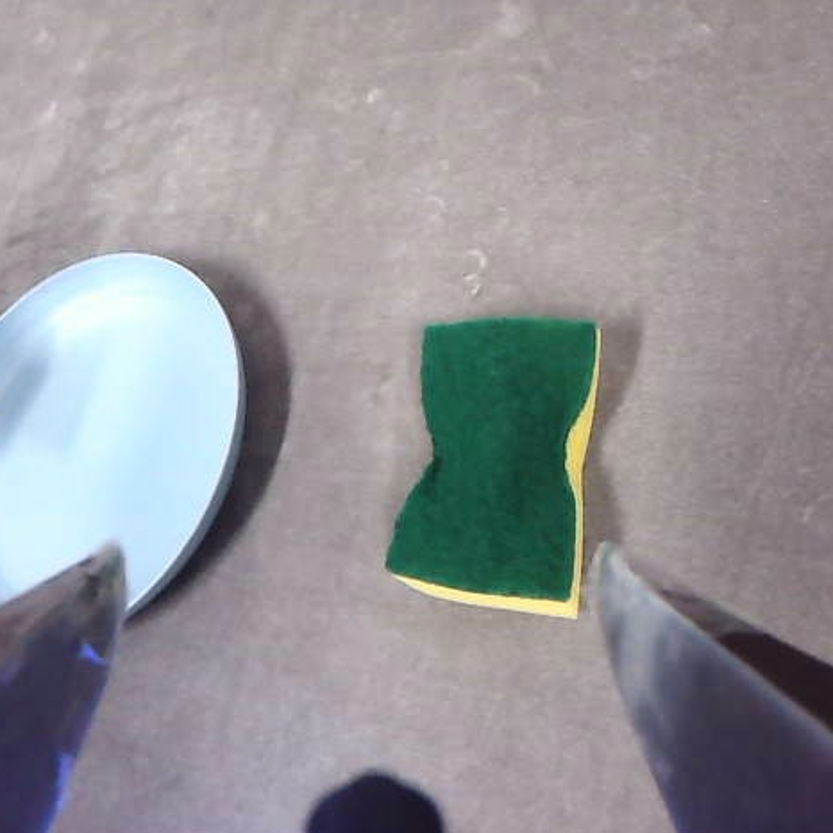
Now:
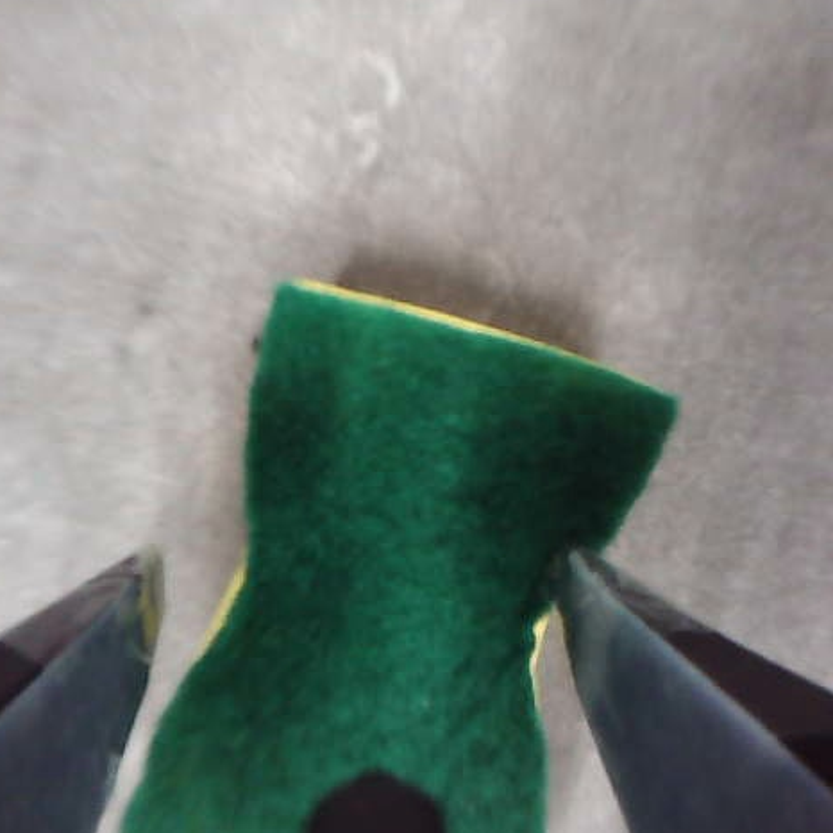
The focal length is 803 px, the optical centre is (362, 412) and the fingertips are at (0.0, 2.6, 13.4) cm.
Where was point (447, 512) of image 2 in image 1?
[504, 396]
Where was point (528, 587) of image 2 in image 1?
[550, 423]
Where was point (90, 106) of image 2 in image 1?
[356, 301]
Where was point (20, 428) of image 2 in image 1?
[335, 438]
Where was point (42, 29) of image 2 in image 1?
[334, 278]
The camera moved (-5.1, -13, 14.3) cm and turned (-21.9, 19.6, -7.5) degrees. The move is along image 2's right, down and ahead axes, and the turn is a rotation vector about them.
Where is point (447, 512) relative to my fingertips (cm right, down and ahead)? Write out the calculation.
Same point in image 1: (504, 396)
Lens distortion: small
Corrected for the turn = (504, 396) rotated by (21.9, -19.6, 7.5) degrees = (247, 71)
Shift in y = 71 − 512 = -441 px
Pixels from centre = 71 − 412 = -341 px
Depth = (focal length × move down − pixels from centre × move ahead) ÷ shift = (803 × (-13) − (-341) × 14.3) ÷ (-441) = (-10439 − (-4876.3)) ÷ (-441) = -5562.7 ÷ (-441) = 12.6 cm
Right of the camera = (x − centre x) × depth ÷ focal length = (447 − 362) × 12.6 ÷ 803 = 1.3 cm
Down from the camera = (y − centre y) × depth ÷ focal length = (512 − 412) × 12.6 ÷ 803 = 1.6 cm
From the fingertips = (right, down, depth) − fingertips = (1.3, 1.6, 12.6) − (0.0, 2.6, 13.4) = (1.3, -1.0, -0.8) cm
If I closed now, would that point be between the fingertips? maybe
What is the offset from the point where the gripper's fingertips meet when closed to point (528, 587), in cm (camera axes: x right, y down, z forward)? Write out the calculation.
Same point in image 1: (550, 423)
Lens distortion: small
Corrected for the turn = (550, 423) rotated by (21.9, -19.6, 7.5) degrees = (290, 111)
Shift in y = 111 − 587 = -476 px
Pixels from centre = 111 − 412 = -301 px
Depth = (focal length × move down − pixels from centre × move ahead) ÷ shift = (803 × (-13) − (-301) × 14.3) ÷ (-476) = (-10439 − (-4304.3)) ÷ (-476) = -6134.7 ÷ (-476) = 12.9 cm
Right of the camera = (x − centre x) × depth ÷ focal length = (528 − 362) × 12.9 ÷ 803 = 2.7 cm
Down from the camera = (y − centre y) × depth ÷ focal length = (587 − 412) × 12.9 ÷ 803 = 2.8 cm
From the fingertips = (right, down, depth) − fingertips = (2.7, 2.8, 12.9) − (0.0, 2.6, 13.4) = (2.7, 0.2, -0.5) cm
If I closed now, would that point be between the fingertips? maybe
